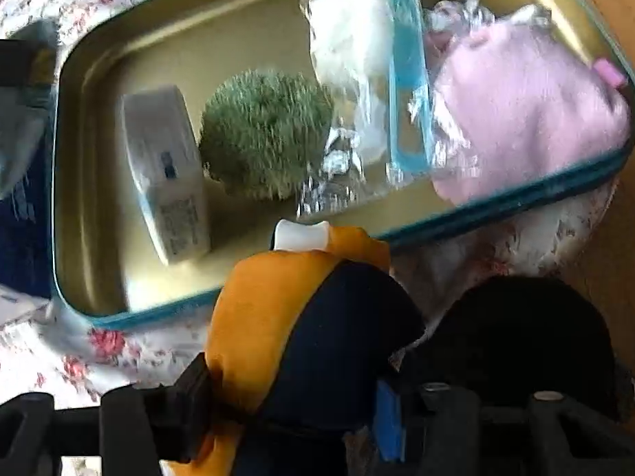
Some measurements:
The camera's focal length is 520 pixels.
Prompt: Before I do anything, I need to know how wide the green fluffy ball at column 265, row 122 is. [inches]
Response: 2.3 in

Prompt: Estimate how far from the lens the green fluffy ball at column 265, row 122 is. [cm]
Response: 22.1 cm

